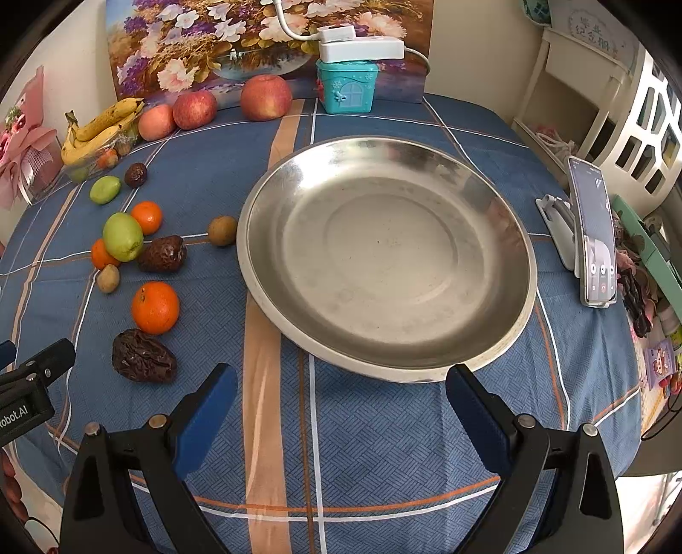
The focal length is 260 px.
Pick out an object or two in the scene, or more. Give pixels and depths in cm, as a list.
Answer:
- large steel plate [507,333]: 13.7 cm

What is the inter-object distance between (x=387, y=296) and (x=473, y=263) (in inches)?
3.32

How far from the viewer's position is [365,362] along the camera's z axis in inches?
5.09

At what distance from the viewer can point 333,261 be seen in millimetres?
195

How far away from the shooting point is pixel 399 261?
19.7cm

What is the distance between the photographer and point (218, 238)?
0.188 meters

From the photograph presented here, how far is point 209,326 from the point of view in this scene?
16.8 centimetres

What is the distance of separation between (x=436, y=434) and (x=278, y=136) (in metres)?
0.338

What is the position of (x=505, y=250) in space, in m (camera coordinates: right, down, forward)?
(0.141, -0.036, 0.189)

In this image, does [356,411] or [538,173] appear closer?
[356,411]

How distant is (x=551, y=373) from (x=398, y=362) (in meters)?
0.141

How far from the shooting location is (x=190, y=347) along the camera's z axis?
0.160m

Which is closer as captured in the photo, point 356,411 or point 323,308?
point 356,411

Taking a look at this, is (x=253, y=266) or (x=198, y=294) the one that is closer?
(x=253, y=266)

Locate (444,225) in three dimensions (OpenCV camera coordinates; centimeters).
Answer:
(9.4, -6.1, 21.7)

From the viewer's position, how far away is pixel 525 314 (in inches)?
5.62

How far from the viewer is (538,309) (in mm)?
179

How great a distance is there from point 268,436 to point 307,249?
0.136m
